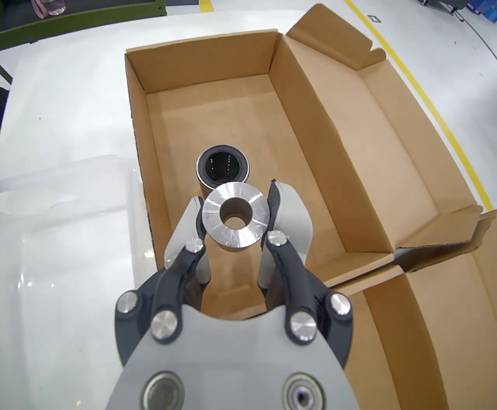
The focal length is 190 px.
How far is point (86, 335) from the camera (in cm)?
18.4
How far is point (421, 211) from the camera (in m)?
0.24
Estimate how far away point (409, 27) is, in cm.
141.5
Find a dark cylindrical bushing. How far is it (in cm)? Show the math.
Location: (221, 168)
Endpoints: (196, 175), (245, 157)
Apparent size = √((245 - 196)² + (175 - 157)²) = 52 px
Physical size ≈ 5.0 cm
Distance from the camera = focal length · physical size / apparent size = 190 · 5.0 / 52 = 18.3 cm
